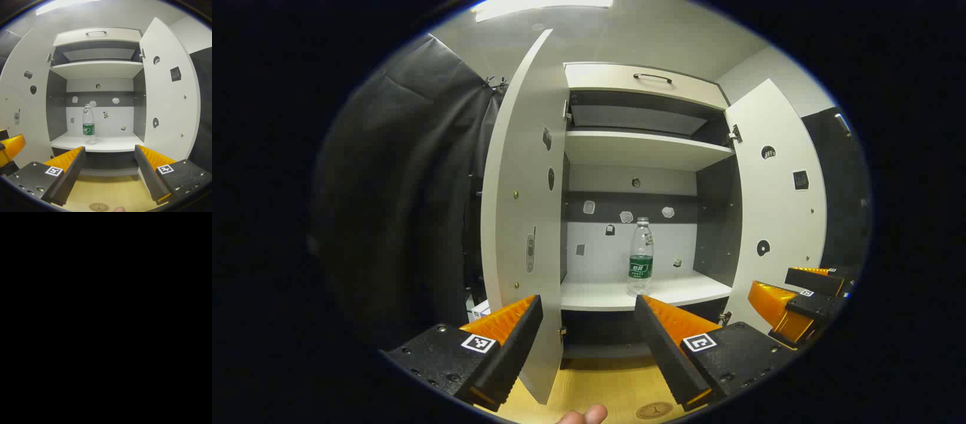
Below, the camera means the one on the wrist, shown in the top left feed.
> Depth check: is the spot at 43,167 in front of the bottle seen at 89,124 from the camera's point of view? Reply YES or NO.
YES
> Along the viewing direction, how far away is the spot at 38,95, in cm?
Approximately 32.7 cm
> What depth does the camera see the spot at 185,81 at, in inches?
Approximately 5.9 in
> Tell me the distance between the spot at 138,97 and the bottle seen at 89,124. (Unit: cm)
Approximately 35.1 cm
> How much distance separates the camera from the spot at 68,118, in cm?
Approximately 63.5 cm
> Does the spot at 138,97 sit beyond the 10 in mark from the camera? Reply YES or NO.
YES
